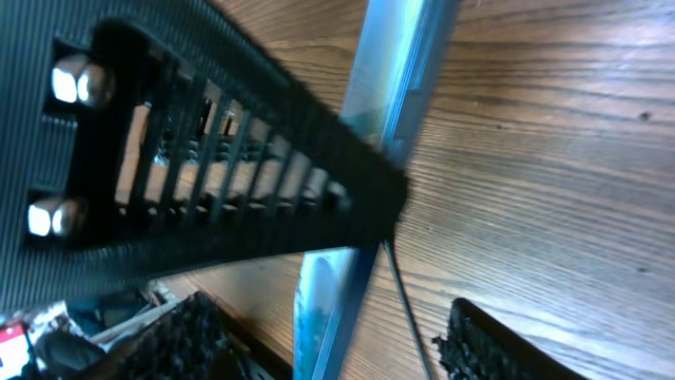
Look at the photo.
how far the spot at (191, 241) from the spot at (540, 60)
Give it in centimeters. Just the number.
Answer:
19.8
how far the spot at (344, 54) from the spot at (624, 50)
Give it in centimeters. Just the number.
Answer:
17.2
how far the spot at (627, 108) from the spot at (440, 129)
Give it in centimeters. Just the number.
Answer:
9.6
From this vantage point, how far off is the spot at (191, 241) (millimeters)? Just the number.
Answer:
63
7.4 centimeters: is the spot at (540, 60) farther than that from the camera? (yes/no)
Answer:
Yes.
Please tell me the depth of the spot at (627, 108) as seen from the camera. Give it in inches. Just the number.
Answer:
6.4
